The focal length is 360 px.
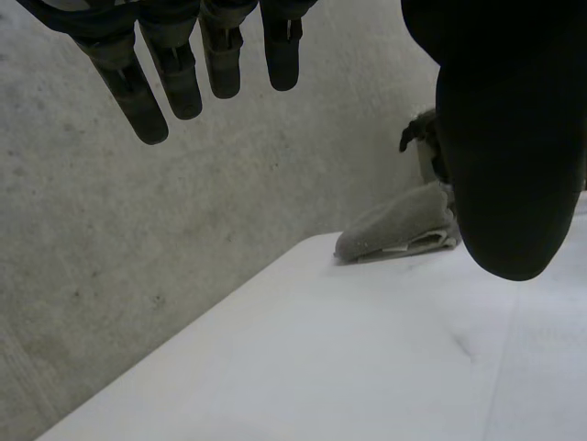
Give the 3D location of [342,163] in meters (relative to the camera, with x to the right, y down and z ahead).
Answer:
(0.156, -0.196, 1.171)

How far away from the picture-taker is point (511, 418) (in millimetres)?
260

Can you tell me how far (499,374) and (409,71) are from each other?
169.3 cm

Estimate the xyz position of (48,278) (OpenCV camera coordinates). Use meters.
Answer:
(-0.368, 0.083, 0.533)

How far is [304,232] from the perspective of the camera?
98.3 cm

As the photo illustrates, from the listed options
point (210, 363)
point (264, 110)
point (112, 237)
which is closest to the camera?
point (210, 363)

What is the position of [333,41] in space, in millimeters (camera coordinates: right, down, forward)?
(133, -623, 1227)

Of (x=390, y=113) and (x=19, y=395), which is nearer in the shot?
(x=19, y=395)

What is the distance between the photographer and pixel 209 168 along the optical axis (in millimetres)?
777

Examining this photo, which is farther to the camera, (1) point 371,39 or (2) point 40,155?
(1) point 371,39

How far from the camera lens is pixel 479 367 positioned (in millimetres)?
316

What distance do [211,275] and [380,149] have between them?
2.928 feet

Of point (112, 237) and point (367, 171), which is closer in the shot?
point (112, 237)

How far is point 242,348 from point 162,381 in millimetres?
123

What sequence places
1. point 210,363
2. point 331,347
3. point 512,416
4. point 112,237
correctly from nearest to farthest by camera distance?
point 512,416, point 331,347, point 210,363, point 112,237

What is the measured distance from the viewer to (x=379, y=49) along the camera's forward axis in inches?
58.76

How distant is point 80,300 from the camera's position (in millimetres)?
561

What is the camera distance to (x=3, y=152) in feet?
1.69

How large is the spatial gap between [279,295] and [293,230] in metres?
0.32

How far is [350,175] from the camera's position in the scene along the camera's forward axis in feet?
3.93

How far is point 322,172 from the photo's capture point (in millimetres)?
1082

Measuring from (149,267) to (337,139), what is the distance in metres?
0.75

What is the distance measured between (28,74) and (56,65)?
46mm
